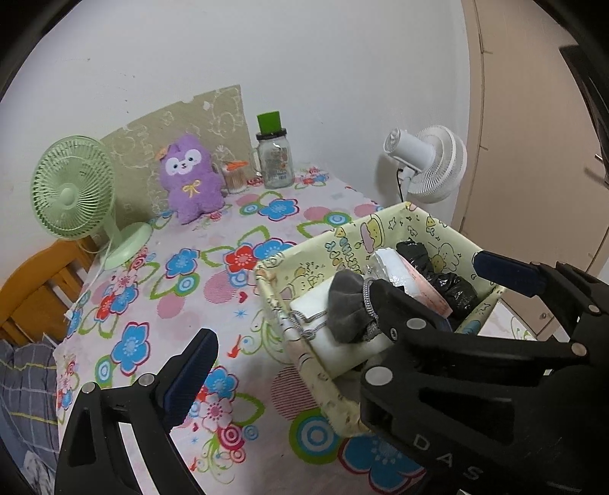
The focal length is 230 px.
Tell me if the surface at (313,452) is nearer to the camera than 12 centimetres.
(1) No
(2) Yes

1

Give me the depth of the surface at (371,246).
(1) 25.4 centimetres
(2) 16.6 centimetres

1

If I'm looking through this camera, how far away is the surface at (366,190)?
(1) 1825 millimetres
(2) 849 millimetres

2

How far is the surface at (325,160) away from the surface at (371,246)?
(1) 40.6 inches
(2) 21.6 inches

2

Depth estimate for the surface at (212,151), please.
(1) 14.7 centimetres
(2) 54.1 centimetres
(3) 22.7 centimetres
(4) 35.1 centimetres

2

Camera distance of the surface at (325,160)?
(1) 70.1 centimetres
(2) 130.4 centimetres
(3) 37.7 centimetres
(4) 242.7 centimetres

1

